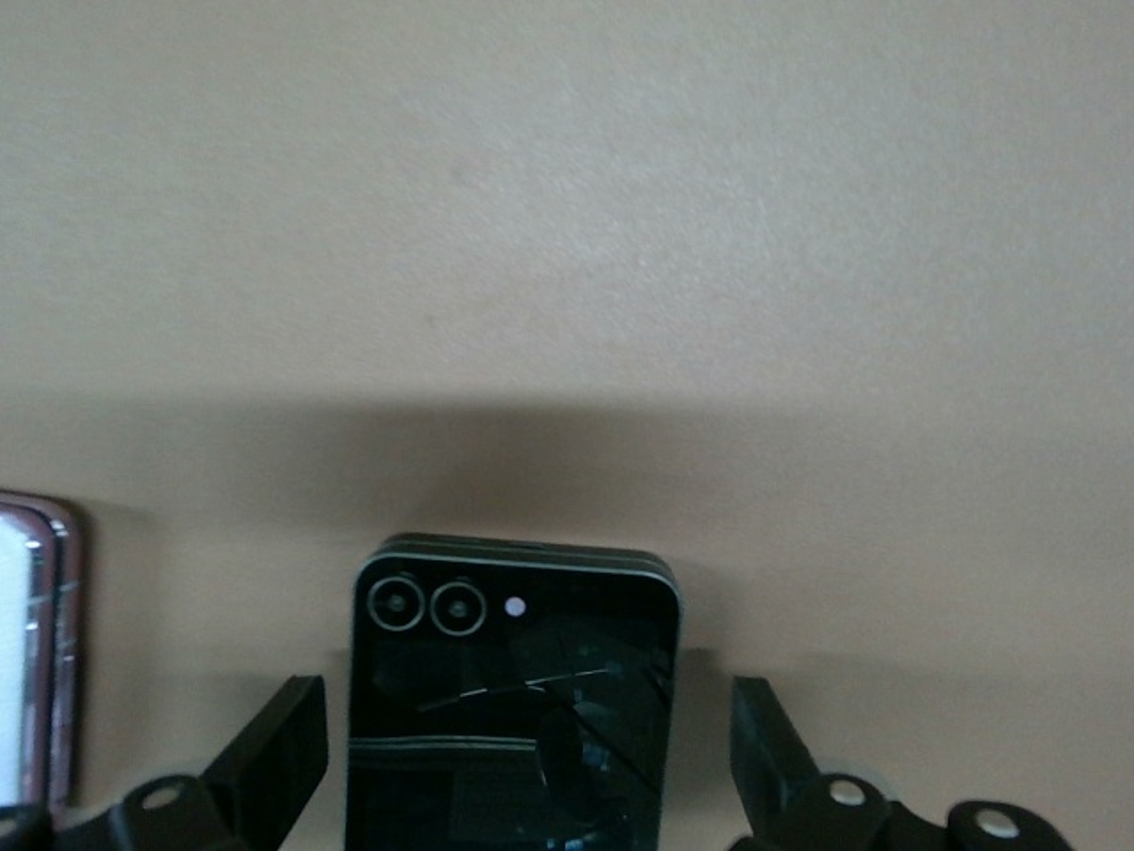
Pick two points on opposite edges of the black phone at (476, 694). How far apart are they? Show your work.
True size ≈ 6.9 cm
Endpoints: (351, 691), (672, 701)
Size in pixels = √((672 - 351)² + (701 - 691)²) = 321 px
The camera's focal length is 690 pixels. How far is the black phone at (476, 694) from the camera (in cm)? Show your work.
Depth = focal length · true size / size in pixels = 690 · 6.9 / 321 = 14.8 cm
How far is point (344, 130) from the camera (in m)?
0.145
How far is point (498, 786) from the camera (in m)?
0.151
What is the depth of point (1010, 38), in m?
0.144
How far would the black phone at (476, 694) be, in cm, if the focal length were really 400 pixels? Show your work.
Depth = focal length · true size / size in pixels = 400 · 6.9 / 321 = 8.6 cm
